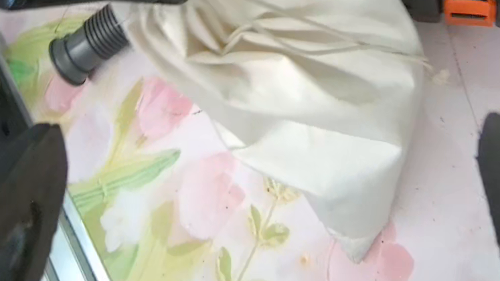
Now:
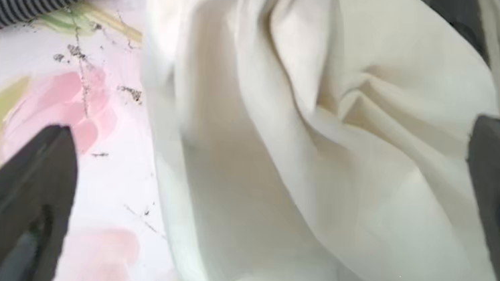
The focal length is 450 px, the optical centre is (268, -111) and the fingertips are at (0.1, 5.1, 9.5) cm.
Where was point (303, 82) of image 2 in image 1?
[179, 44]
